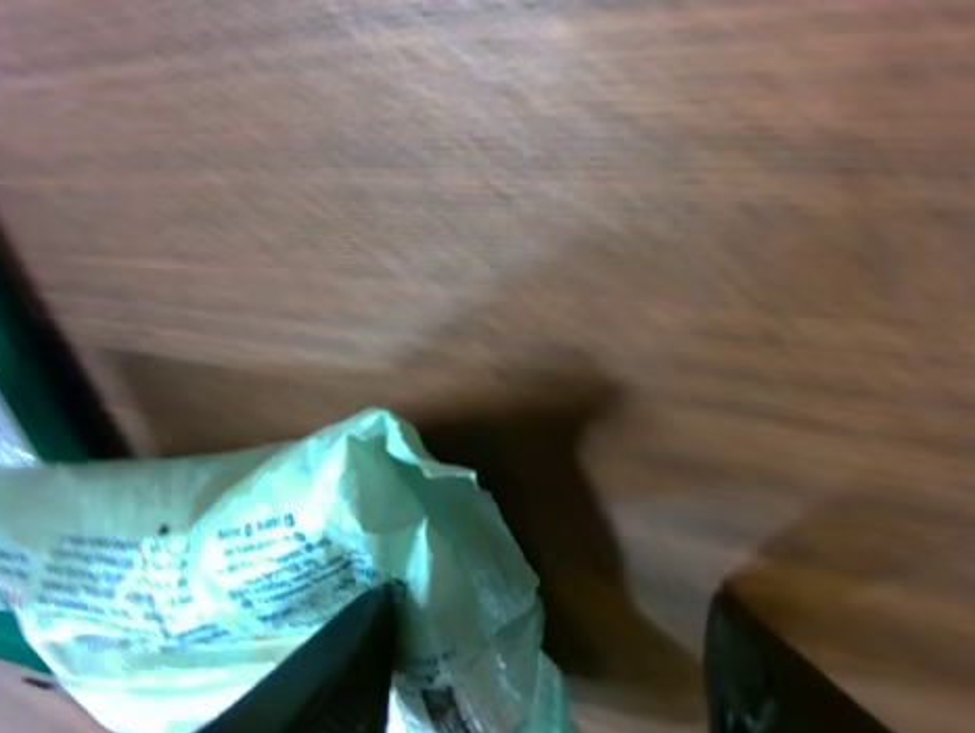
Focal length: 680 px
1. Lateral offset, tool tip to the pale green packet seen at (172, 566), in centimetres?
That's 6.0 centimetres left.
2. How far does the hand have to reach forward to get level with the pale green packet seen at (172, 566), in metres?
0.013 metres in the pointing direction.
